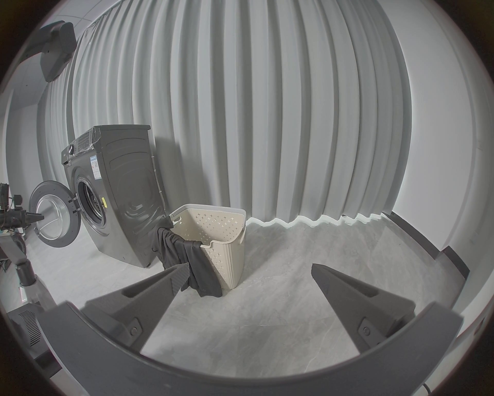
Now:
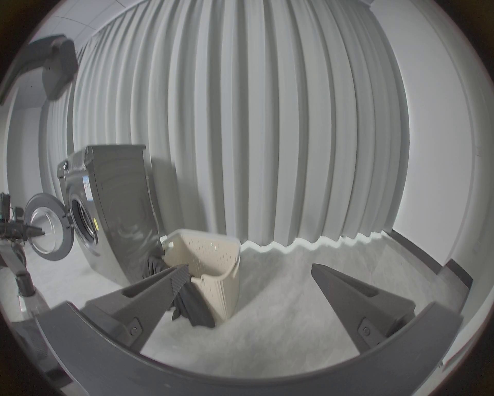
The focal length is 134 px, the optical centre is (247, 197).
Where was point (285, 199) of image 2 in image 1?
[287, 176]
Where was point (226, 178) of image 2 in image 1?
[230, 155]
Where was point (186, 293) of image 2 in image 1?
[195, 260]
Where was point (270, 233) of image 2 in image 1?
[272, 210]
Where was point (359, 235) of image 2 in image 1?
[359, 215]
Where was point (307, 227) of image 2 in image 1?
[308, 206]
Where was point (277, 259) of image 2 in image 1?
[280, 234]
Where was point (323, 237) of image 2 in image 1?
[324, 216]
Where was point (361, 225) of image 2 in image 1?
[361, 206]
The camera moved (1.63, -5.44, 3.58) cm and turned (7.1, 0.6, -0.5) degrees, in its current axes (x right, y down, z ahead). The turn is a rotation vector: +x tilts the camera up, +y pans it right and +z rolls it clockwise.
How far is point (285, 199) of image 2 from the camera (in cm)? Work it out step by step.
Match in image 1: (287, 176)
Lens distortion: small
With the camera's turn undone = (287, 176) rotated by (-7.1, -0.6, 0.5) degrees = (285, 193)
Parallax in y = 193 - 199 = -6 px, too small to triangulate
Estimated depth ~ 96.5 cm
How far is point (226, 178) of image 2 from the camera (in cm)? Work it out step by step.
Match in image 1: (230, 155)
Lens distortion: small
With the camera's turn undone = (230, 155) rotated by (-7.1, -0.6, 0.5) degrees = (229, 172)
Parallax in y = 172 - 178 = -6 px, too small to triangulate
Estimated depth ~ 94.9 cm
